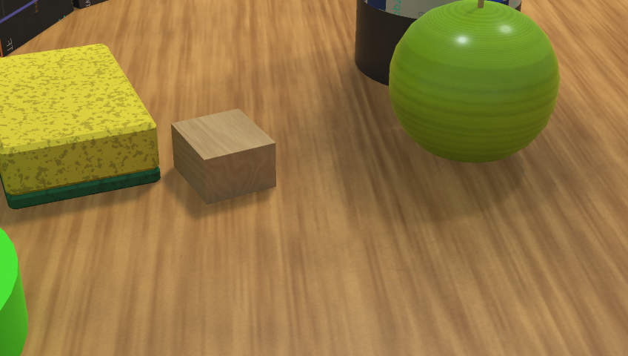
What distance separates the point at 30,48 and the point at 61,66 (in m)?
0.103

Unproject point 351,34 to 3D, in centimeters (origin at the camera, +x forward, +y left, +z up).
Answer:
(56.4, -2.2, 8.5)

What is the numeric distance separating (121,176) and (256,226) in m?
0.065

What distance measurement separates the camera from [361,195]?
0.403 m

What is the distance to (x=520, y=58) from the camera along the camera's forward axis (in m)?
0.388

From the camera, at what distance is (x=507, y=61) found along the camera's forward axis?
38.6 cm

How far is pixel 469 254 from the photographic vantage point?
1.201ft

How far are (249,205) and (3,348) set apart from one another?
5.01 inches

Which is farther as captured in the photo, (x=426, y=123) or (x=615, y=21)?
(x=615, y=21)

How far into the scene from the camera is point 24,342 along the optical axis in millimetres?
317

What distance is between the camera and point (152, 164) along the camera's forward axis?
1.328 ft

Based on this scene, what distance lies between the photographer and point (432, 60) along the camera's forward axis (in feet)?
1.288

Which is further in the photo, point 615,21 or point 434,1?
point 615,21

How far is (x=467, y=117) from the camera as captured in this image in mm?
390

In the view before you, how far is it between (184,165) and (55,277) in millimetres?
82

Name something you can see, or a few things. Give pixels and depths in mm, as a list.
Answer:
- block (224, 156): 388 mm

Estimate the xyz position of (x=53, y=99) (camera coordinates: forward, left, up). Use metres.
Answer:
(0.416, 0.114, 0.034)
